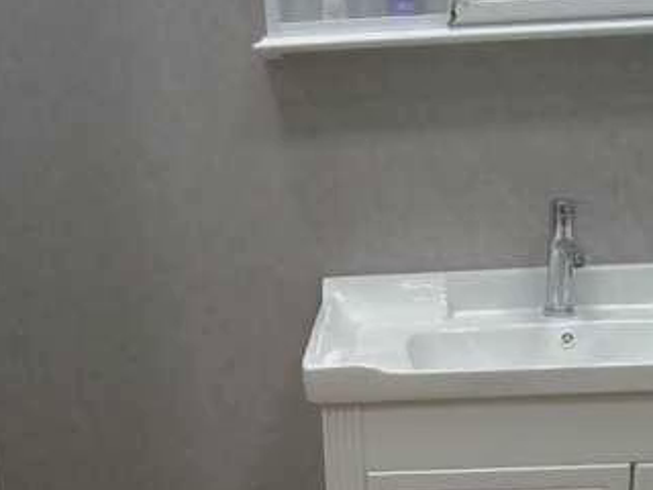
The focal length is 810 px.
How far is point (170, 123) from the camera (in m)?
1.34
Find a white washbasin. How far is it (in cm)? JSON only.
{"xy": [423, 335], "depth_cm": 128.5}
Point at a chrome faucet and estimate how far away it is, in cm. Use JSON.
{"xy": [564, 250], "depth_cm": 128.5}
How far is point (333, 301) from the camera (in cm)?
134.3
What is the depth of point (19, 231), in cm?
140.0
